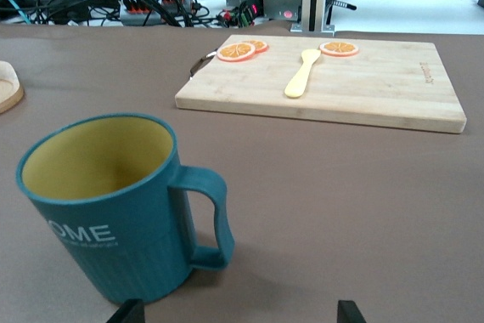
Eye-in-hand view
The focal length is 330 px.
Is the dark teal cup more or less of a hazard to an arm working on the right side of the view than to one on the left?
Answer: less
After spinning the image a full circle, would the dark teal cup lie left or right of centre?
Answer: left
